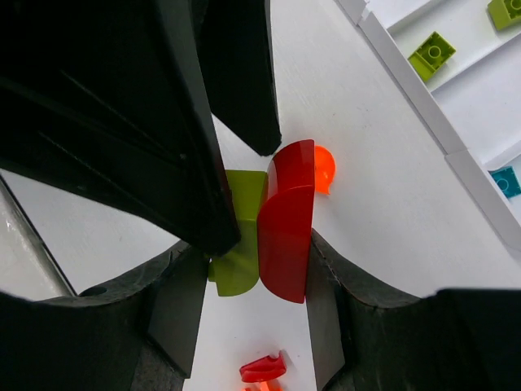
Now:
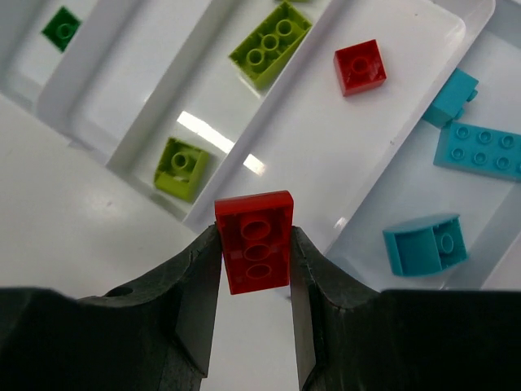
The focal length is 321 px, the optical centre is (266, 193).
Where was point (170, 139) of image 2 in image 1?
[434, 34]
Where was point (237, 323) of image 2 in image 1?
[413, 189]
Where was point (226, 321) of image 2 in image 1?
[406, 185]
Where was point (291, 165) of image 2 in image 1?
[498, 93]
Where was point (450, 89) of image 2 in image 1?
out of view
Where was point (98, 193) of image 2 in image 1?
[342, 54]
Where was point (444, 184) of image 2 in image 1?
out of view
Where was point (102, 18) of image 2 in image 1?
out of view
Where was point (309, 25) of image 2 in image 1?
out of view
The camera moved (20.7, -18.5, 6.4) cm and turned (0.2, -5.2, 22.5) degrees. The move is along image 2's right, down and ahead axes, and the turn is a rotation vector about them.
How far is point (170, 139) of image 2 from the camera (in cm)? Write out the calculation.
In image 1: (434, 34)
Lens distortion: small
Corrected for the turn = (434, 34) rotated by (-0.2, 5.2, -22.5) degrees = (393, -32)
Shift in x = 393 − 170 = 223 px
Pixels from centre = 393 − 266 = 127 px
Depth = (focal length × move right − pixels from centre × move ahead) ÷ shift = (321 × 20.7 − 127 × 6.4) ÷ 223 = (6644.7 − 812.8) ÷ 223 = 5831.9 ÷ 223 = 26.2 cm
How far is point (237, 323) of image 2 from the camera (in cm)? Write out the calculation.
In image 1: (413, 189)
Lens distortion: small
Corrected for the turn = (413, 189) rotated by (-0.2, 5.2, -22.5) degrees = (436, 126)
Shift in x = 436 − 237 = 199 px
Pixels from centre = 436 − 266 = 170 px
Depth = (focal length × move right − pixels from centre × move ahead) ÷ shift = (321 × 20.7 − 170 × 6.4) ÷ 199 = (6644.7 − 1088) ÷ 199 = 5556.7 ÷ 199 = 27.9 cm
